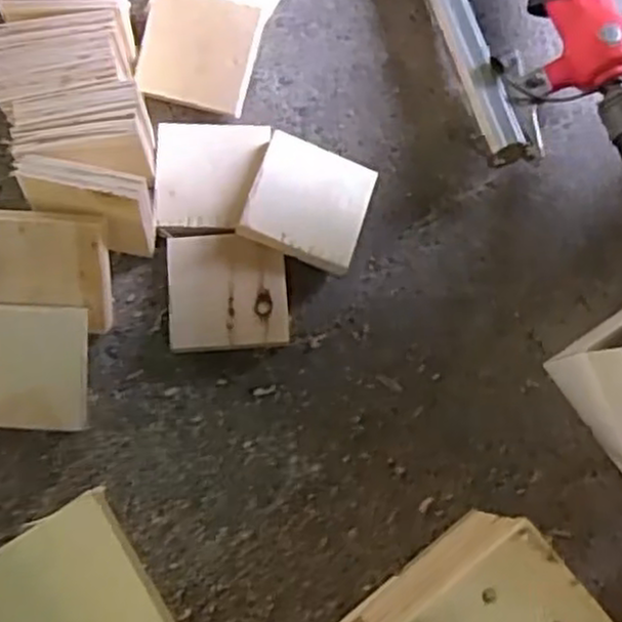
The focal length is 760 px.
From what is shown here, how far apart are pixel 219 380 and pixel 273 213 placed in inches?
4.33

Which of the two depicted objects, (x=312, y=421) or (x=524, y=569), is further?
(x=312, y=421)

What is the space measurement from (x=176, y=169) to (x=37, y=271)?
0.11m

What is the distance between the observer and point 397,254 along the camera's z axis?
0.50 m

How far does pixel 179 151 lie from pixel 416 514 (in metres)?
0.27

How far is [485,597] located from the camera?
1.160ft

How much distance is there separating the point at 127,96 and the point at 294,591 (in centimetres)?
30.9

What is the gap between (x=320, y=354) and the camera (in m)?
0.48

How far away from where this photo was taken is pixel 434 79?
1.734ft

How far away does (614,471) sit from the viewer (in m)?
0.48

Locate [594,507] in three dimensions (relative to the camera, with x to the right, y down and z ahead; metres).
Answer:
(0.172, 0.120, 0.472)

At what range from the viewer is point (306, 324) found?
0.49 meters

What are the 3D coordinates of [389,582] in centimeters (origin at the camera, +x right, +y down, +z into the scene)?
(4.6, 16.1, 45.2)

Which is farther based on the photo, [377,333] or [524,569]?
[377,333]

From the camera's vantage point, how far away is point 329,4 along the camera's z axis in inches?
21.16

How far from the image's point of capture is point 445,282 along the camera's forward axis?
498 mm

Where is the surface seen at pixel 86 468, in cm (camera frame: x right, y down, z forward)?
(-14.0, 9.8, 46.6)

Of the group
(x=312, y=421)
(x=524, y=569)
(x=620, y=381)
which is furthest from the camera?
(x=312, y=421)

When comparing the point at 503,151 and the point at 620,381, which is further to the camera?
the point at 503,151

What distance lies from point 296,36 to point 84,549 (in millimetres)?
372

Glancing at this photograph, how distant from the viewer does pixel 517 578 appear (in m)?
0.36

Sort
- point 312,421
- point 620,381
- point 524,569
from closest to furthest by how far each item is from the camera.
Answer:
point 524,569 < point 620,381 < point 312,421

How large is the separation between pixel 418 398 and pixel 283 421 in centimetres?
8.6
